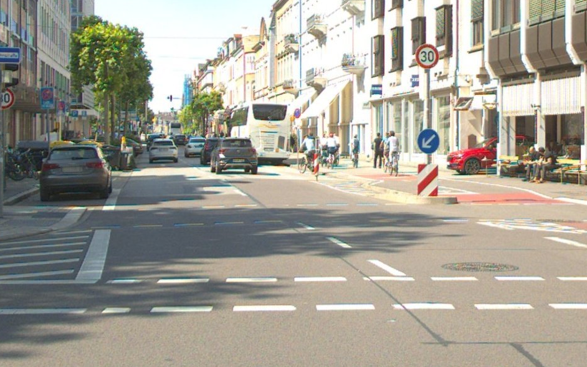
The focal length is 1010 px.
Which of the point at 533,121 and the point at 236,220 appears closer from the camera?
the point at 236,220

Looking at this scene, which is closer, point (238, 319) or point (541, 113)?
point (238, 319)

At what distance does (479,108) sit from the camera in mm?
43764

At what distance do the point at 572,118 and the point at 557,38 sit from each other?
24.6 feet

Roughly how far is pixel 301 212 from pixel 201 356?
44.8ft

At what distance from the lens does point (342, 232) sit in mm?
15995

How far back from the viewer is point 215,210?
2192 centimetres

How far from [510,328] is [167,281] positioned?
4078 millimetres

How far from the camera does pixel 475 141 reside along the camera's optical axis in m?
43.7

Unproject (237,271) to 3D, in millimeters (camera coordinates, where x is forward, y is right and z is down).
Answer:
(11247, -616, 925)

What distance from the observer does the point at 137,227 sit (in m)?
18.1

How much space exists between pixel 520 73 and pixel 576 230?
22779mm

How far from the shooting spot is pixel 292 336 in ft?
24.5

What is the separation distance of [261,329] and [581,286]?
12.5 ft

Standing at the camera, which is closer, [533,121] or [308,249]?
[308,249]

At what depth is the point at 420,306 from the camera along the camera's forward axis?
28.6 ft

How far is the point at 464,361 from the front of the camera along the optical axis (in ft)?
21.6

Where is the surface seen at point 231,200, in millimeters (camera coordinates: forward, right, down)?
(25052, -1517, 385)

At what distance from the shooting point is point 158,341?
7.43m

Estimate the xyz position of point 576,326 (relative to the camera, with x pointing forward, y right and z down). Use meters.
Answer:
(7.67, 2.18, 1.05)

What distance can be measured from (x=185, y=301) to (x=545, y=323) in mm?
3228

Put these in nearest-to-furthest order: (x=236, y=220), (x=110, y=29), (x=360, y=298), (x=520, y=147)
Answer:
1. (x=360, y=298)
2. (x=236, y=220)
3. (x=520, y=147)
4. (x=110, y=29)

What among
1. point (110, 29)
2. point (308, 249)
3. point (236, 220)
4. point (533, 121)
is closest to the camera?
point (308, 249)
